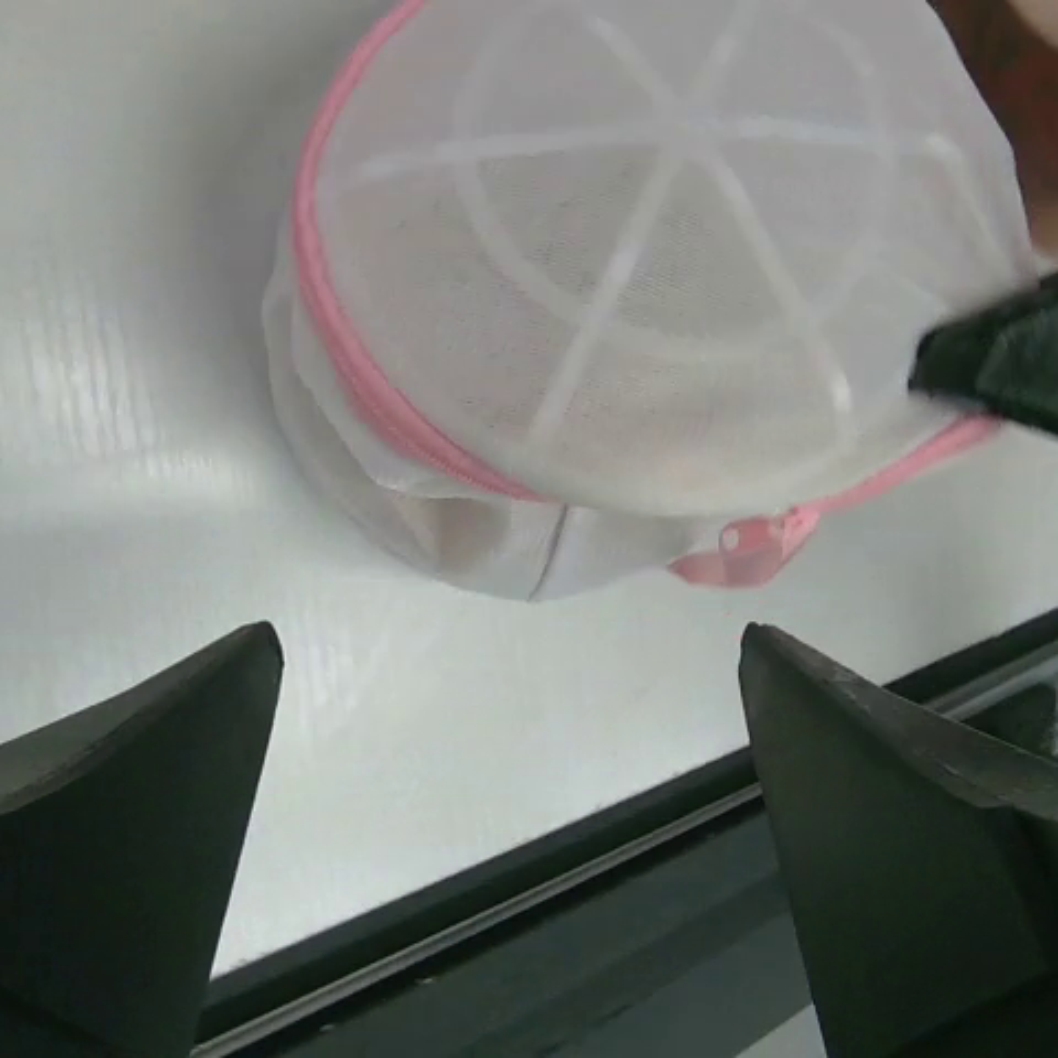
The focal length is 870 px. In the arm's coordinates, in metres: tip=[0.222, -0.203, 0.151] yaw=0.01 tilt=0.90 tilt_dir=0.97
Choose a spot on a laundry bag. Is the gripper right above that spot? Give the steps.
Laundry bag: at (622, 258)
Where the gripper would land: (239, 530)
Offset right in the image ≈ 0.036 m
Offset up in the image ≈ 0.068 m
Image right, in the arm's axes = (cos(yaw), sin(yaw)) = (cos(0.01), sin(0.01)) = (1.000, 0.010)
Image up, in the arm's axes = (-sin(yaw), cos(yaw)) = (-0.010, 1.000)
Move = offset right * image right + offset up * image up = 0.036 * (1.000, 0.010) + 0.068 * (-0.010, 1.000) = (0.035, 0.068) m
Target = tip + move = (0.222, -0.203) + (0.035, 0.068) = (0.257, -0.135) m
Distance to move = sqrt(0.035^2 + 0.068^2) = 0.076 m
Lined up (within 0.02 m)? 0.076 >= 0.02, so no
